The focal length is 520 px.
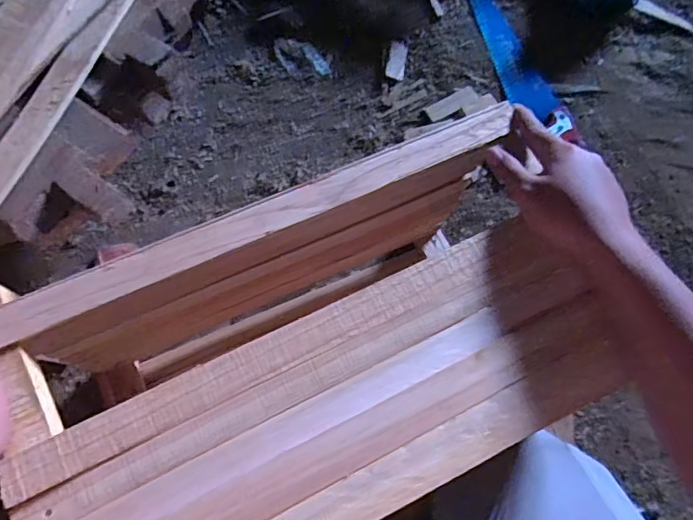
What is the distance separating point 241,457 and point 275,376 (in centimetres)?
6.4

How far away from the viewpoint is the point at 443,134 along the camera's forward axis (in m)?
0.502

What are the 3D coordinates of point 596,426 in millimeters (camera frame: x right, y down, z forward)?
(370, 246, 761)

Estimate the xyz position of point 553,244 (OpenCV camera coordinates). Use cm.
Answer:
(17.3, -1.3, 43.0)

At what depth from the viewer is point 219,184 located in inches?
32.66

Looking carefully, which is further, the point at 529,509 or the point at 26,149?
the point at 529,509

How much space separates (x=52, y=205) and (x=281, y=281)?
0.370 m

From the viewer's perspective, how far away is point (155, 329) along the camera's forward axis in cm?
71.3

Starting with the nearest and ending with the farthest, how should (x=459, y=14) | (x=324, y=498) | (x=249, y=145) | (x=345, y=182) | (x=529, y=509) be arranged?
(x=324, y=498)
(x=345, y=182)
(x=529, y=509)
(x=249, y=145)
(x=459, y=14)

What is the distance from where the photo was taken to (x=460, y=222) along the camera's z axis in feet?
2.769

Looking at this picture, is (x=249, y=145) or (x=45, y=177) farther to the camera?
(x=249, y=145)

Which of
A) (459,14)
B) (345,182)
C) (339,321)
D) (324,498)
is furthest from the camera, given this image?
(459,14)

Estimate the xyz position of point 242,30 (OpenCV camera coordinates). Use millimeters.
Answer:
(-182, -401, 899)

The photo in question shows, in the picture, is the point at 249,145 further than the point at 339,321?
Yes

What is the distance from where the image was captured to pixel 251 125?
2.861 feet

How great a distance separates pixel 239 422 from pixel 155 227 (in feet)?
1.617

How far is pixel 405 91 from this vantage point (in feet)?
2.995

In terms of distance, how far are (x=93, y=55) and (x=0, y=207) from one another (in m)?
0.159

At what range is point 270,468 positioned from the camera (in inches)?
15.07

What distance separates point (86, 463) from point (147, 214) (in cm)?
49.6

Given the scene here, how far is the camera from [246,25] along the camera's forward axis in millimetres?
899

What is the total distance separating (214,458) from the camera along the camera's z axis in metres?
0.384

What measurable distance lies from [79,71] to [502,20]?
0.758m
